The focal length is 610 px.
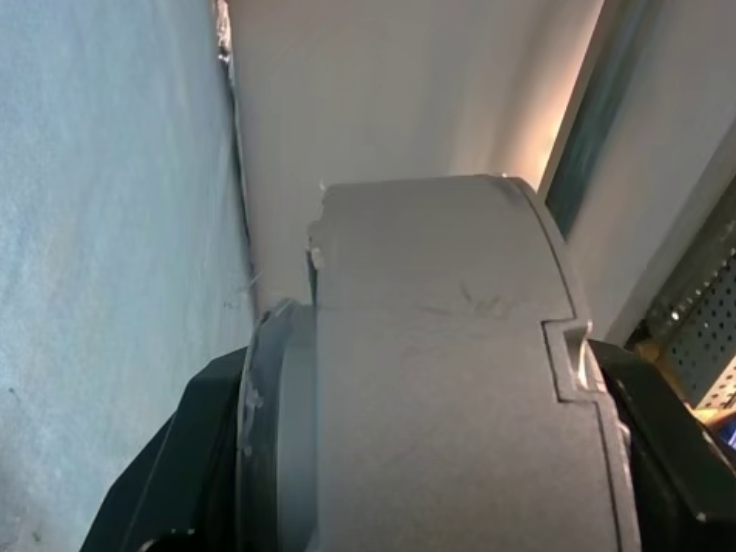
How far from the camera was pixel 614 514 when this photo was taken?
2.46 inches

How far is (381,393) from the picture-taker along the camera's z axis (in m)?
0.066

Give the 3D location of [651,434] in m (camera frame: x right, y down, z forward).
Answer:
(0.033, 0.018, 0.070)

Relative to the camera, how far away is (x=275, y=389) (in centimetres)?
7.2

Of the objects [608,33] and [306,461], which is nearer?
[306,461]

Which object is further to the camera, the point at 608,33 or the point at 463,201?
the point at 608,33

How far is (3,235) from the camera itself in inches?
7.12

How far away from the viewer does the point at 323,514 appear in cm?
6.1

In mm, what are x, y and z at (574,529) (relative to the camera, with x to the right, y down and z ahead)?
(21, 26, 62)

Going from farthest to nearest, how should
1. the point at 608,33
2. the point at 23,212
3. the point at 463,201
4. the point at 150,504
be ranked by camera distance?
the point at 608,33, the point at 23,212, the point at 463,201, the point at 150,504

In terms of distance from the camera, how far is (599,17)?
720mm

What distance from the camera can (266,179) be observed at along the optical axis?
82.5 centimetres

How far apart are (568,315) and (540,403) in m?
0.012

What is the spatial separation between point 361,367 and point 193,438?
2.2 cm

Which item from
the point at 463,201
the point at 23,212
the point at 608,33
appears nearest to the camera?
the point at 463,201

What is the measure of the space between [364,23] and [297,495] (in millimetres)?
780

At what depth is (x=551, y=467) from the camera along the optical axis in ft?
0.209

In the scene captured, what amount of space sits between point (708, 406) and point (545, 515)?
2.857ft

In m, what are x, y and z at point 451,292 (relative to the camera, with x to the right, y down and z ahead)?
(0.010, 0.002, 0.073)

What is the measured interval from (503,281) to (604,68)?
2.512 feet

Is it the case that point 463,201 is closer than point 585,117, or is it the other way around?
point 463,201

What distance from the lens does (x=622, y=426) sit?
0.070 meters

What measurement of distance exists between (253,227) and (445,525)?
0.814 m
